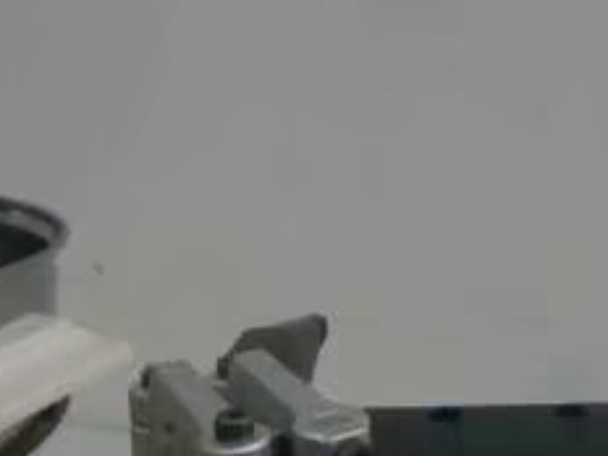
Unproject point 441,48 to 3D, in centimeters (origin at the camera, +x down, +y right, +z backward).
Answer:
(-13.2, 10.2, -62.6)

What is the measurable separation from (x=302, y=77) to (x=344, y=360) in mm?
222

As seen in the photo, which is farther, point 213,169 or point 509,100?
point 213,169

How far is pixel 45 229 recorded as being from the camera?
43.0cm

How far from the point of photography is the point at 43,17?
0.71 metres

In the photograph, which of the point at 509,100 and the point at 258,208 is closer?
the point at 509,100

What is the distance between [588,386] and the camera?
64.2cm

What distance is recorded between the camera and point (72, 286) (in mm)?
754

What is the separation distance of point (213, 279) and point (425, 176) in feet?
0.62

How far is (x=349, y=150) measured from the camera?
66.3 centimetres

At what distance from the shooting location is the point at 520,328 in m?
0.65

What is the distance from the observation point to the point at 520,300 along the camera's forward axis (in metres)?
0.64

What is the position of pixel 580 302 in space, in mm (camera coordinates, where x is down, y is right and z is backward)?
(57, 207, -631)

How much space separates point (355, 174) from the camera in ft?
2.18

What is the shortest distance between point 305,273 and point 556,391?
8.40 inches

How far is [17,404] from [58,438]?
17.58 inches

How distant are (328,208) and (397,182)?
5.7 centimetres

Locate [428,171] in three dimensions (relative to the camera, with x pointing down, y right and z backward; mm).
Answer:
(-42, 95, -647)

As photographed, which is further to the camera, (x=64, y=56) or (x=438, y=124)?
(x=64, y=56)

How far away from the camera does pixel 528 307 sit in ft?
2.11

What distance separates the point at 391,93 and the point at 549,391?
0.843 ft
